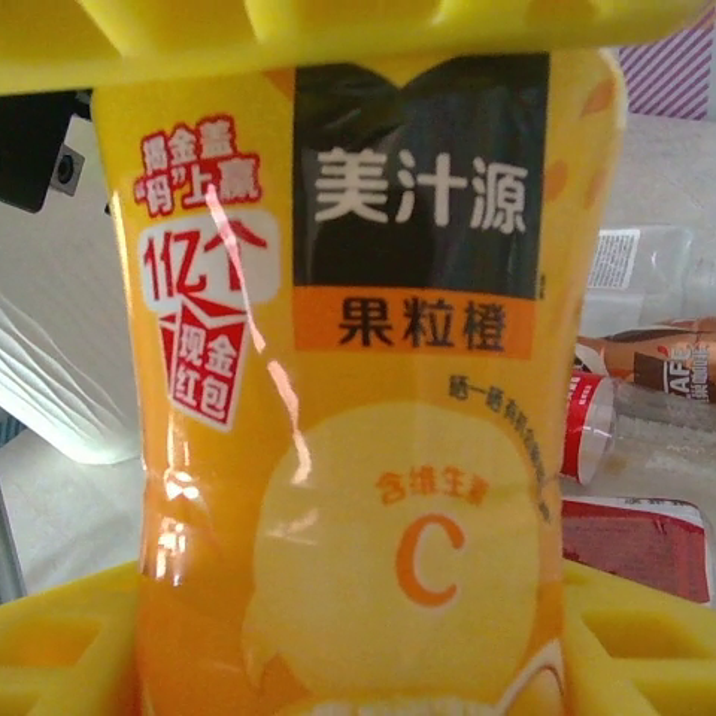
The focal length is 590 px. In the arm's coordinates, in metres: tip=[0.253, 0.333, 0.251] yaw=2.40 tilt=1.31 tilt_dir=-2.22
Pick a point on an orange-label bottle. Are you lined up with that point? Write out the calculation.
Orange-label bottle: at (354, 449)
Going straight down, the gripper lands at: (339, 580)
Offset right in the picture ≈ 0.016 m
Offset up in the picture ≈ -0.012 m, ignoring height (the point only appears above the landing spot because of the viewpoint)
Picture right, in the arm's axes = (cos(yaw), sin(yaw)) = (cos(2.40), sin(2.40)) = (-0.737, 0.675)
Picture up, in the arm's axes = (-sin(yaw), cos(yaw)) = (-0.675, -0.737)
Move = offset right × picture right + offset up × picture up = 0.016 × (-0.737, 0.675) + (-0.012) × (-0.675, -0.737) = (-0.004, 0.020) m
New position = tip + move = (0.253, 0.333) + (-0.004, 0.020) = (0.249, 0.353) m
Length of the move = √((-0.004)² + 0.020²) = 0.02040 m
Lined up (within 0.02 m)? 0.02040 ≥ 0.02, so no
